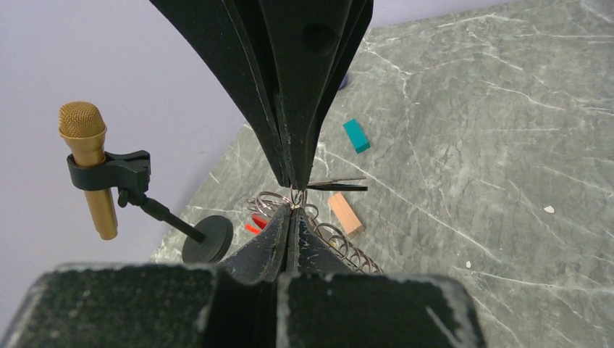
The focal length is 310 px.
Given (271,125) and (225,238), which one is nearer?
(271,125)

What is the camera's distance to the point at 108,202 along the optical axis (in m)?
0.46

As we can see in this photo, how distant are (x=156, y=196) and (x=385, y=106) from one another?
498 mm

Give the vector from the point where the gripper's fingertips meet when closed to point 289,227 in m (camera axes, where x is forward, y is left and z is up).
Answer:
(-0.036, 0.000, -0.001)

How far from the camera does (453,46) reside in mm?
579

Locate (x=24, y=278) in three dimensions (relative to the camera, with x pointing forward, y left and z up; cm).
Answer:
(51.1, 46.5, -16.8)

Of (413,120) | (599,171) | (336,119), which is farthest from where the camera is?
(336,119)

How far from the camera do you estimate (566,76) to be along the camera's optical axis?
428mm

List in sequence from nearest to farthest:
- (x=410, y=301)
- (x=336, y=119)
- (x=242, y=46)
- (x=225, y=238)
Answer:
(x=410, y=301)
(x=242, y=46)
(x=225, y=238)
(x=336, y=119)

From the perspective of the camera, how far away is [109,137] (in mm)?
574

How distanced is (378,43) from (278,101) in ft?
2.28

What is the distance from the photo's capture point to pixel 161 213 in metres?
0.50

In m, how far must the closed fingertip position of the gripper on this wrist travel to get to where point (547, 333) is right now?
0.29

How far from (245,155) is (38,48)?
0.39 m

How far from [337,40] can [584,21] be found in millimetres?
610

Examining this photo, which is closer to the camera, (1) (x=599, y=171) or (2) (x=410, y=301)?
(2) (x=410, y=301)

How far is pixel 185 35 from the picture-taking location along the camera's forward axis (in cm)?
7.5

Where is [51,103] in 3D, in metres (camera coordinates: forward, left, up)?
(0.504, 0.416, 0.118)

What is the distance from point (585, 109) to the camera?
0.39 metres

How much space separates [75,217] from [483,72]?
29.27 inches

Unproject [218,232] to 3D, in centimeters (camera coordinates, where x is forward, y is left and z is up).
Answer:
(57.3, 16.1, -10.3)

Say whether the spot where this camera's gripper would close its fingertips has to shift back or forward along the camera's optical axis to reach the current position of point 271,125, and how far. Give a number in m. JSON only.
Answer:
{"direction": "back", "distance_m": 0.048}

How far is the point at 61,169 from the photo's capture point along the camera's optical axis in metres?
0.53

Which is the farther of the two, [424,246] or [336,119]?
[336,119]

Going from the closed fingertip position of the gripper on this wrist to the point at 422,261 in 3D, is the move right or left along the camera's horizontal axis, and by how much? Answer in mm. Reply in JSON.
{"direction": "right", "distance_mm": 147}

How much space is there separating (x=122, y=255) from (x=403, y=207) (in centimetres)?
54.7

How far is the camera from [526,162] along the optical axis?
385 millimetres
